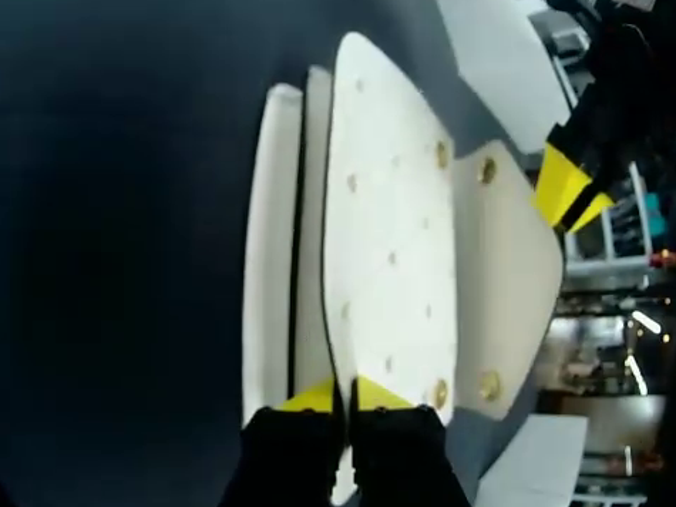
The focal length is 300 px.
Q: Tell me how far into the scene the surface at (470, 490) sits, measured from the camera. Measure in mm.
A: 286 mm
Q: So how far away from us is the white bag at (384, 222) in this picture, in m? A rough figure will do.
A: 0.13 m
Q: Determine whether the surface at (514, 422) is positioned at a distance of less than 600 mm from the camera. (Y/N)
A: Y
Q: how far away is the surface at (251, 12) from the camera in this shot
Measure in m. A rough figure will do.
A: 0.15 m
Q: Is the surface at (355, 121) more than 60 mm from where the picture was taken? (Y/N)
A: Y
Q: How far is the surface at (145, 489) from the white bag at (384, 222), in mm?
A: 164 mm
